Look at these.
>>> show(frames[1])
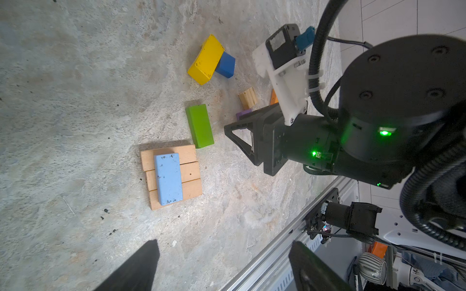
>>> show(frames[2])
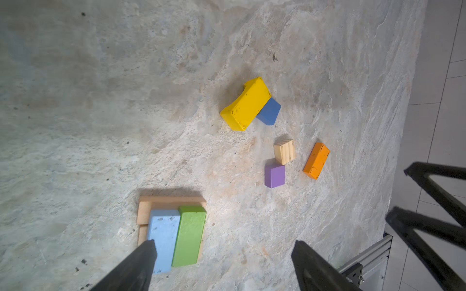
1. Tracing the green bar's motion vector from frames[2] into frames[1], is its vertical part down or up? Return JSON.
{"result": "up"}
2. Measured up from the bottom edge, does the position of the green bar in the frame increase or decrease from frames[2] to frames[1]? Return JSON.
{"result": "increase"}
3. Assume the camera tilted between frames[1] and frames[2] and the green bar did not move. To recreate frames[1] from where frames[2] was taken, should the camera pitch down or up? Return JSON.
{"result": "down"}
